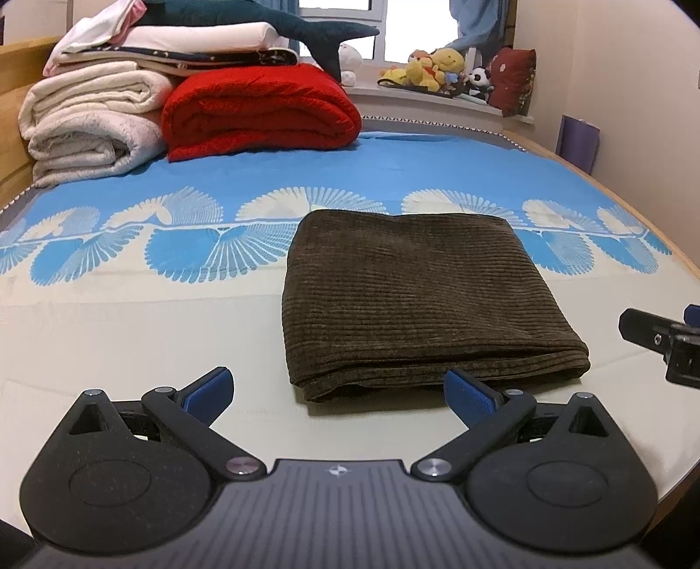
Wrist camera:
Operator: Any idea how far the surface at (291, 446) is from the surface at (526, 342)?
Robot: approximately 239 millimetres
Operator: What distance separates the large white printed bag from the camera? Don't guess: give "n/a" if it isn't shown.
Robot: n/a
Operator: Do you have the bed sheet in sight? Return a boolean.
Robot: true
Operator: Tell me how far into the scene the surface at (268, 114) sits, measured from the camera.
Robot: approximately 794 millimetres
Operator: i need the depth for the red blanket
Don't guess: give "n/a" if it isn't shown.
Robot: approximately 773 millimetres
